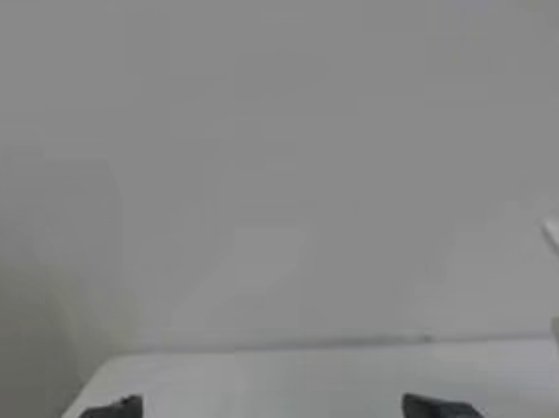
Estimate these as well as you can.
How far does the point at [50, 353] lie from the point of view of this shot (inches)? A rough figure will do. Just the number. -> 29
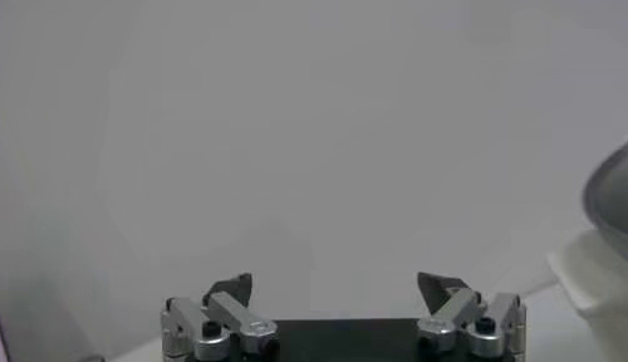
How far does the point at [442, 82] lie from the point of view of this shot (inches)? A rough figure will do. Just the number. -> 23
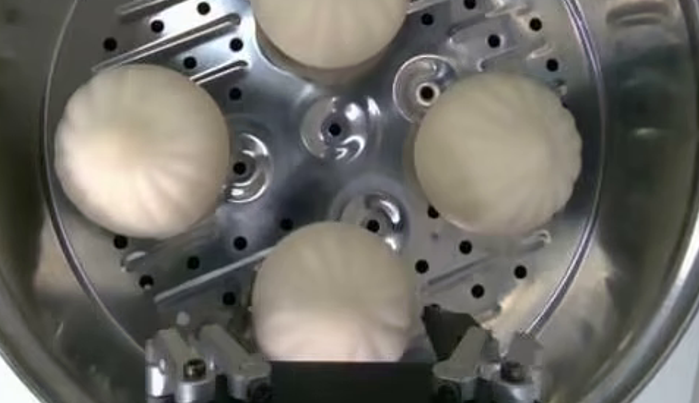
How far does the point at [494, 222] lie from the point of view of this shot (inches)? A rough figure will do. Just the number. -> 9
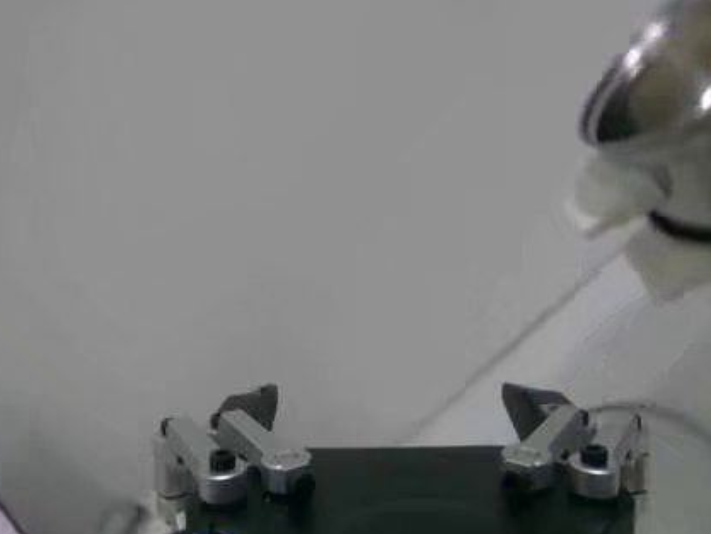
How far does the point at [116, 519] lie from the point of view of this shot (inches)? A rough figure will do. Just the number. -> 25
